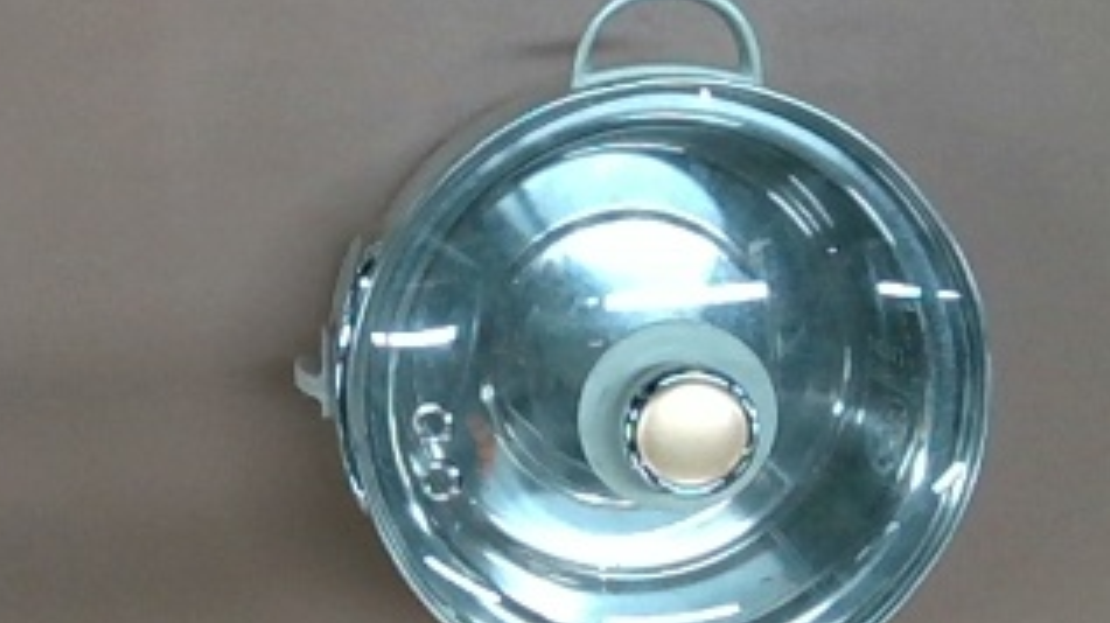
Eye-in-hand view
**Question:** Not the length, the width: how wide is the pot at (653,379)?
Options: 21.0 inches | 9.8 inches
**Answer:** 9.8 inches

